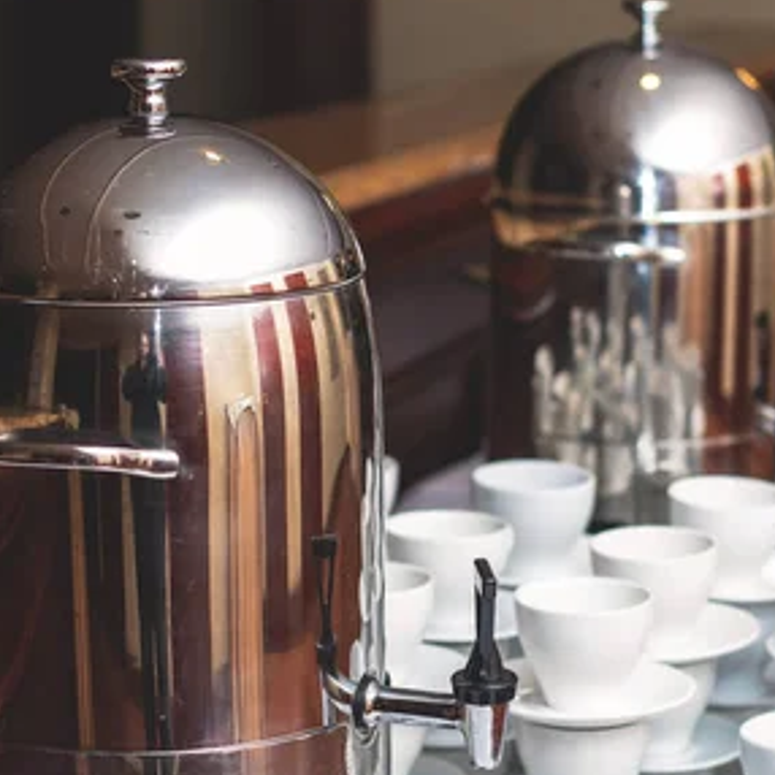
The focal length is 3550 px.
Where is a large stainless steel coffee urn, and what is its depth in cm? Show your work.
Pixel: (648, 275)
Edge pixels: (627, 4), (659, 513)
Size in pixels = √((659 − 627)² + (513 − 4)²) = 510 px
Real size ≈ 43.1 cm
Depth = focal length × real size ÷ size in pixels = 3550 × 43.1 ÷ 510 = 300.0 cm
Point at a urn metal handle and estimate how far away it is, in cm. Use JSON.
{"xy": [69, 453], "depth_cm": 210.9}
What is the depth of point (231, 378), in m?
2.141
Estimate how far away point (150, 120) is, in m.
2.191
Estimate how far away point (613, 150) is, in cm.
295.1
